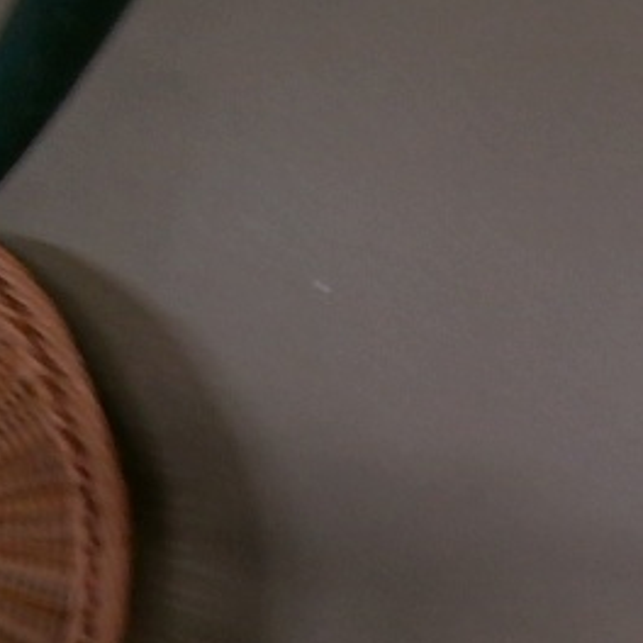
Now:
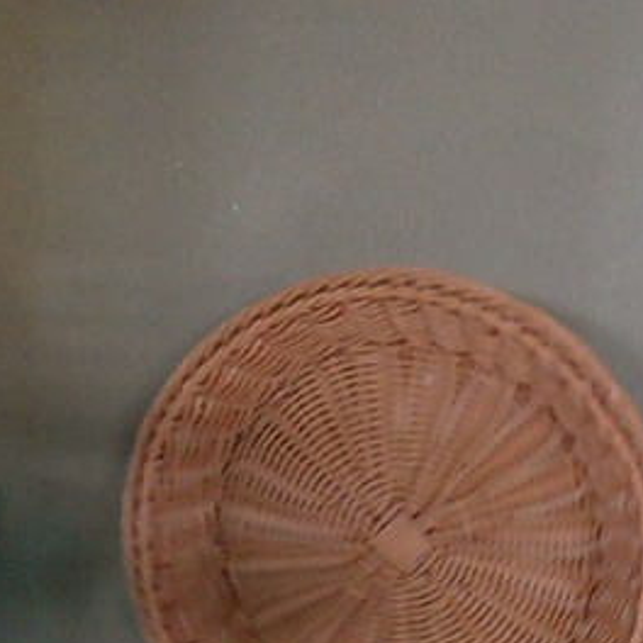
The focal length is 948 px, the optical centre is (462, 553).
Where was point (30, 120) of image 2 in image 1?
out of view
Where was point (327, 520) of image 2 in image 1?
out of view
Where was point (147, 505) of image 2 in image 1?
out of view
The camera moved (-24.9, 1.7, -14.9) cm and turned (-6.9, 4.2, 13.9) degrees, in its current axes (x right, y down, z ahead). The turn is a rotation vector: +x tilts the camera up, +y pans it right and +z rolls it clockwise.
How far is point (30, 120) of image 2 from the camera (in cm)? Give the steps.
Same point in image 1: out of view, so can't triangulate
Depth by eye ≈ 51.7 cm
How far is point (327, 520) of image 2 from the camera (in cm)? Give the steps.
Same point in image 1: out of view, so can't triangulate
Depth by eye ≈ 53.5 cm
